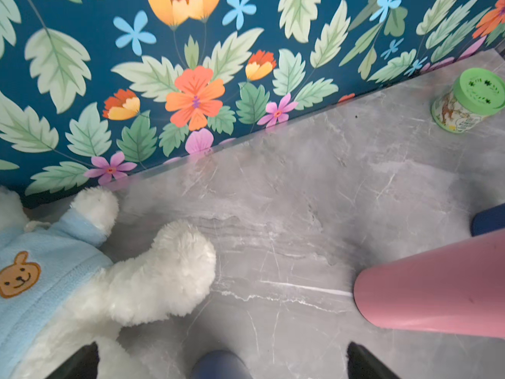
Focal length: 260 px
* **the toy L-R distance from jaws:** left 7 in
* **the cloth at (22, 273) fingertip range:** 8 in
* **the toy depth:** 8 in
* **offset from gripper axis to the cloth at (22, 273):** left 7 in / down 2 in
